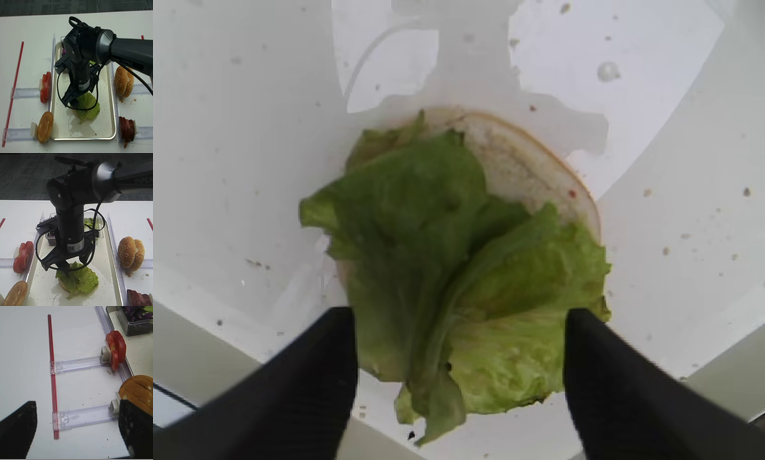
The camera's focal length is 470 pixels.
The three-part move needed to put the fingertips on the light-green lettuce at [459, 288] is 0.0 cm to the left, 0.8 cm up and 1.5 cm forward.
